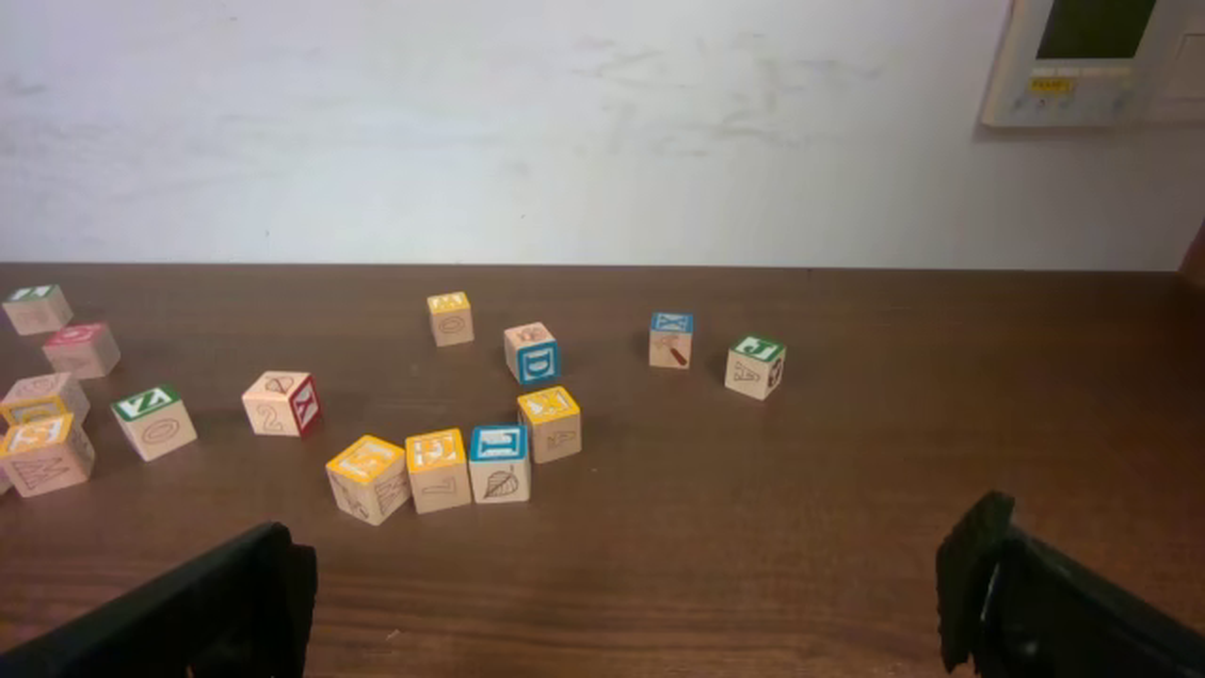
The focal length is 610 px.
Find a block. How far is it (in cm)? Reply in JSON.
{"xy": [366, 471], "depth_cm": 31.7}
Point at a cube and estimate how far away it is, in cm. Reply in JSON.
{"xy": [153, 415], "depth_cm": 36.5}
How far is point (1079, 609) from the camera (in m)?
0.066
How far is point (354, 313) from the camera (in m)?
0.537
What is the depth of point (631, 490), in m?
0.346
